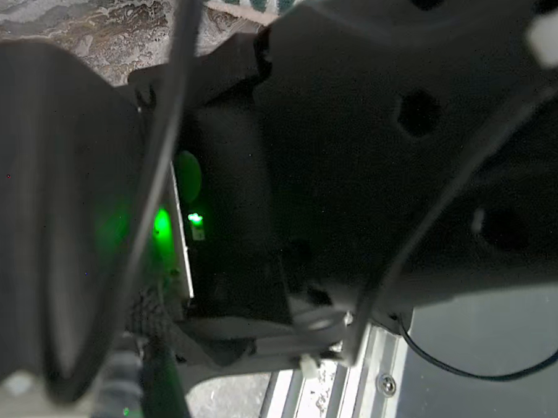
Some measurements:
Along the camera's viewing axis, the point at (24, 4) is 213 millimeters out.
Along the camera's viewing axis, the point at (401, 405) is 333 millimeters out.
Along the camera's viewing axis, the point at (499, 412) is 381 millimeters out.
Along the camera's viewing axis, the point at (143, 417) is 75 millimeters out.
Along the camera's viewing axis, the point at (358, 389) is 317 millimeters out.
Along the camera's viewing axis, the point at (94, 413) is 70 millimeters out.
